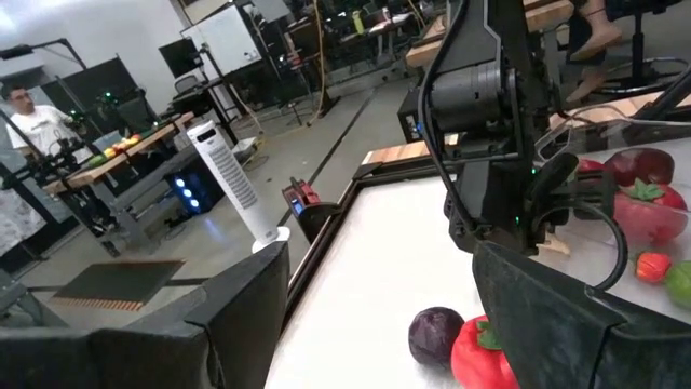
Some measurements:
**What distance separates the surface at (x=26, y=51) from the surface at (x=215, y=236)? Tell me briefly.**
A string stretched from the surface at (x=26, y=51) to the surface at (x=215, y=236) would measure 311.0 cm.

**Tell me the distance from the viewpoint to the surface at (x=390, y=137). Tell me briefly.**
The distance between the lens and the surface at (x=390, y=137) is 338.7 cm.

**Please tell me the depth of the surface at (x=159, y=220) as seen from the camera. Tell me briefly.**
Relative to the camera, the surface at (x=159, y=220) sits at a depth of 362.6 cm.

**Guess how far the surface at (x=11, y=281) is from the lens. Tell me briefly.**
In camera coordinates, the surface at (x=11, y=281) has a depth of 220.8 cm.

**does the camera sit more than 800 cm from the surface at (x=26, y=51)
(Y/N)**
N.

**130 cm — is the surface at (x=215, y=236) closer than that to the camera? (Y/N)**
N.

